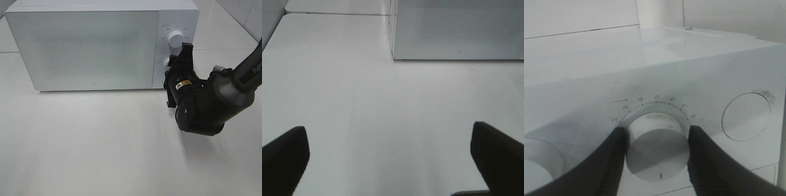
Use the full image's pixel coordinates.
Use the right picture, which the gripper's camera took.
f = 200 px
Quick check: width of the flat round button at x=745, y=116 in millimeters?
About 36mm.

